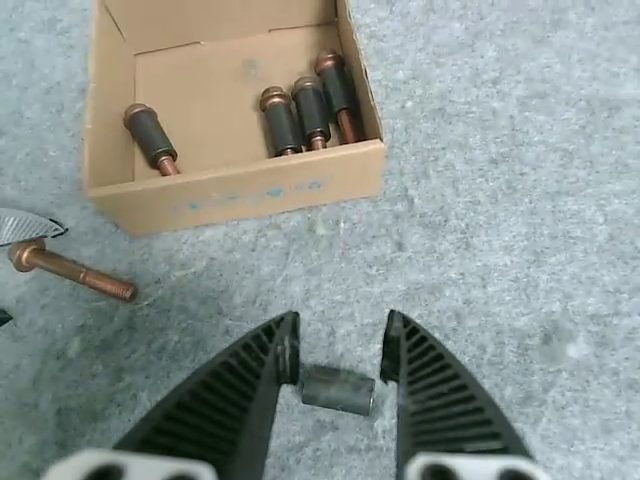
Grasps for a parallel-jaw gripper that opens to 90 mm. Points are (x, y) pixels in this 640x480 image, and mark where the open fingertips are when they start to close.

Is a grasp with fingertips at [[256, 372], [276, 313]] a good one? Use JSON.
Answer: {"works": false, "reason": "misses"}

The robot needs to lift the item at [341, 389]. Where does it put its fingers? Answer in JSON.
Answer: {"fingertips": [[331, 435], [345, 349]]}

